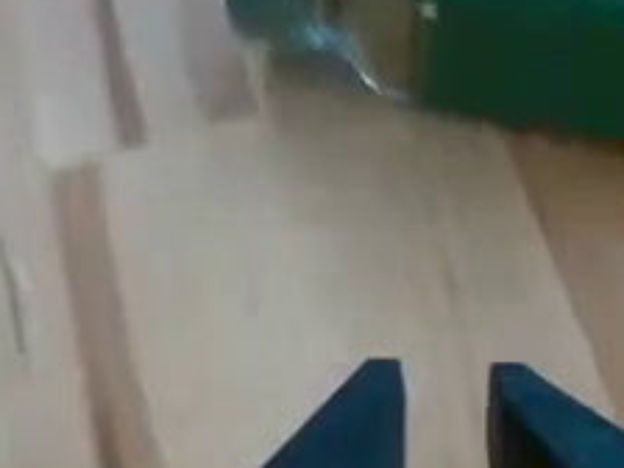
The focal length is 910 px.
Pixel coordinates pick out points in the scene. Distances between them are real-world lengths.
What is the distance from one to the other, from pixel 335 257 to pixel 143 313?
0.036m

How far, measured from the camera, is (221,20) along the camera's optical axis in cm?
19.0

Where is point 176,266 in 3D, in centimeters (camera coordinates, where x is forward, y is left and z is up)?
(16.9, 2.5, -0.6)

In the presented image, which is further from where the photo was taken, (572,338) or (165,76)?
(165,76)

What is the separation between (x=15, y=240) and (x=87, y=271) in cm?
1.6

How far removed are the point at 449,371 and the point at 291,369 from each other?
0.028m

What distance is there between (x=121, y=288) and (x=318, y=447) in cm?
9.5

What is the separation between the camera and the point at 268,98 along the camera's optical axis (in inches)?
7.16

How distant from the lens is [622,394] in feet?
0.503

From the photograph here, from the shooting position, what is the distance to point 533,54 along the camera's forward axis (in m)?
0.149

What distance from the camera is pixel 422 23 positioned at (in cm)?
15.2

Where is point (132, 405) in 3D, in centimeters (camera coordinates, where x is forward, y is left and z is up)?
(16.0, 3.1, -3.0)

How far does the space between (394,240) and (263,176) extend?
28 millimetres

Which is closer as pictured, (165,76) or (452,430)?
(452,430)

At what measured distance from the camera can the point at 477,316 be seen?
0.161 m

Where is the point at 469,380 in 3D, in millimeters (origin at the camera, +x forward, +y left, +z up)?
(156, -28, -26)

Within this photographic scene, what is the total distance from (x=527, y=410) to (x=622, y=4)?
7.7 centimetres

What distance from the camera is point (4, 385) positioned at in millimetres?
163

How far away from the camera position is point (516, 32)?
146 mm

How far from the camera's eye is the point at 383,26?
0.515ft
